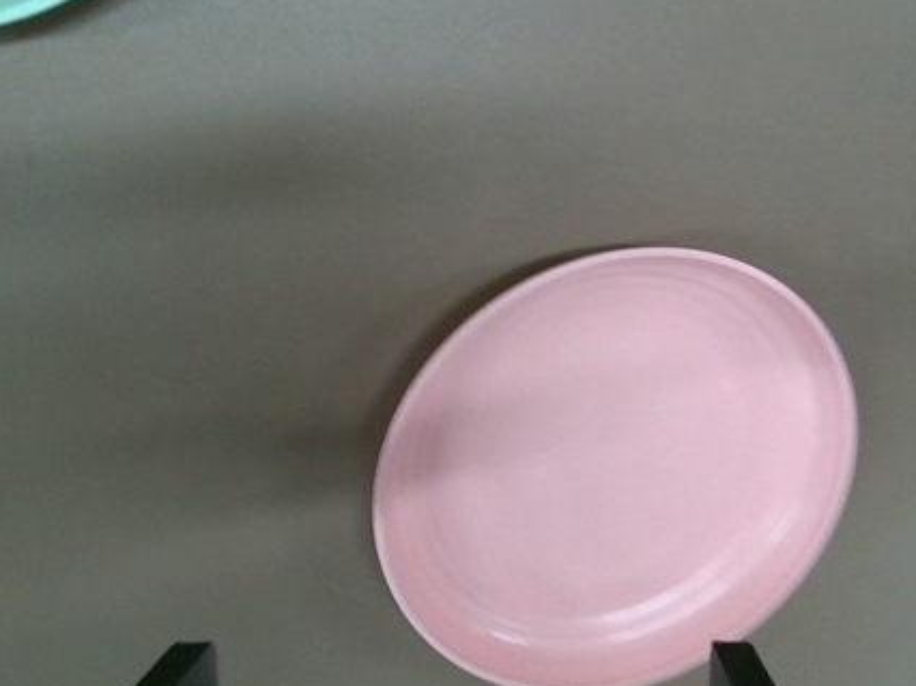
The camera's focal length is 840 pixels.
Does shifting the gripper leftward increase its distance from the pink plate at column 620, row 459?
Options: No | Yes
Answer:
Yes
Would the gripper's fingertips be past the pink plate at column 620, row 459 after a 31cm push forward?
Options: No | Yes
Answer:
Yes
